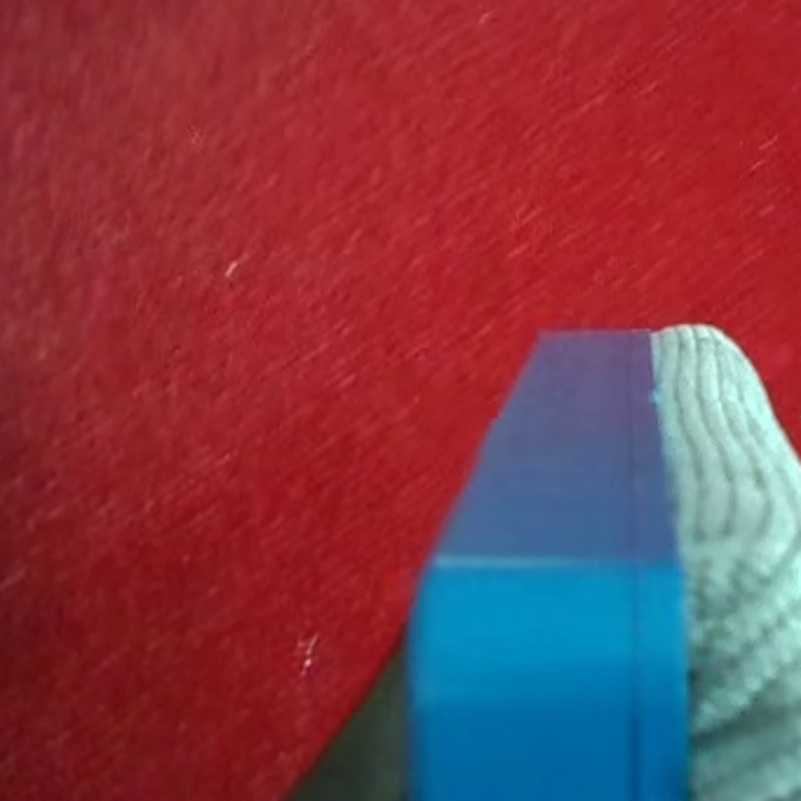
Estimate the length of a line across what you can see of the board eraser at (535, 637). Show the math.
Real span ≈ 1.4 cm
Edges: (409, 637), (684, 637)
Span in pixels = 684 - 409 = 275 px
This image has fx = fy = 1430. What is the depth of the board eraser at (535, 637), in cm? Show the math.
Depth = focal length × real span / span in pixels = 1430 × 1.4 / 275 = 7.3 cm
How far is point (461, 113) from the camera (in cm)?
28.3
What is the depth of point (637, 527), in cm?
7.9
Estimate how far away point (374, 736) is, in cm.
9.5
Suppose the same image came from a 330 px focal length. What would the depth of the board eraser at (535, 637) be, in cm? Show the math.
Depth = focal length × real span / span in pixels = 330 × 1.4 / 275 = 1.7 cm
